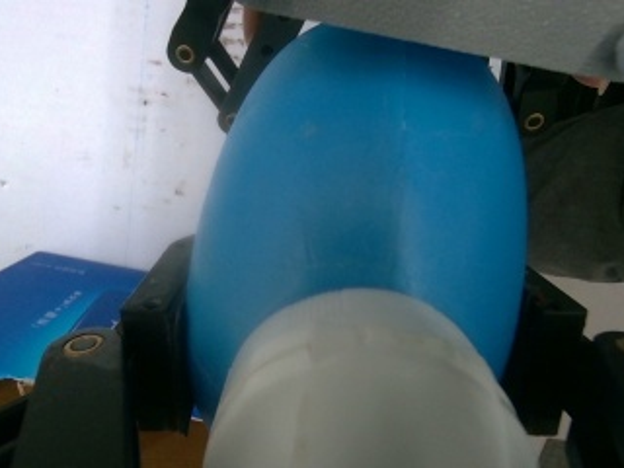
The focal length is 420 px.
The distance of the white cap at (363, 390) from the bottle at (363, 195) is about 2.9 cm.
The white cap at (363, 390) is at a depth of 4.9 cm.
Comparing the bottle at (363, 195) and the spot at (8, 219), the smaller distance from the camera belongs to the bottle at (363, 195).
